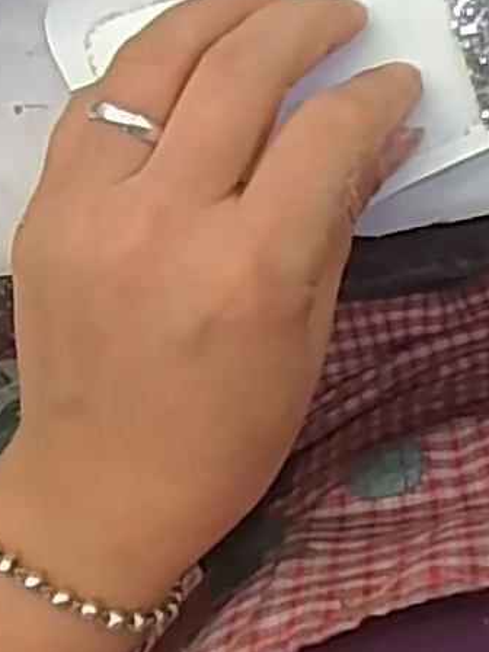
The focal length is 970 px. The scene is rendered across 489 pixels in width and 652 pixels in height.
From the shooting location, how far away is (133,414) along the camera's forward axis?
21.9cm

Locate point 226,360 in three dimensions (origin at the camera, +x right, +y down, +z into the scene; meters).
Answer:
(-0.004, 0.007, 0.207)

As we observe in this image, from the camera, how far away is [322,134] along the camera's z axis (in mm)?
204

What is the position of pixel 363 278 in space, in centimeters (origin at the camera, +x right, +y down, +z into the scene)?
(3.6, -1.5, 29.5)

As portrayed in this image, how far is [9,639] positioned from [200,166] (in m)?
0.124

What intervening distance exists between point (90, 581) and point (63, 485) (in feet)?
0.077

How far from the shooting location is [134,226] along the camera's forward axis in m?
0.206

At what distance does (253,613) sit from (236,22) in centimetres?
14.0

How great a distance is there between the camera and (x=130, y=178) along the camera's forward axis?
20.8cm

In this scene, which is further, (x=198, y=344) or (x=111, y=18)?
(x=111, y=18)

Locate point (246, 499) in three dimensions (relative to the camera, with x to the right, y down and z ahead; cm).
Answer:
(0.1, 4.2, 24.2)

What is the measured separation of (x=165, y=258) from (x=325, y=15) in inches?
2.79

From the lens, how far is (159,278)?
203 millimetres

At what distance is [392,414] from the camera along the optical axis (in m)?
0.403

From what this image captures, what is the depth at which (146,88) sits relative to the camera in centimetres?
20.8

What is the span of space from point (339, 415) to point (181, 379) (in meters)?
0.210

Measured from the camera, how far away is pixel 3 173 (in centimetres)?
26.2

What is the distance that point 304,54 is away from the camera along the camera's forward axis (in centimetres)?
21.4
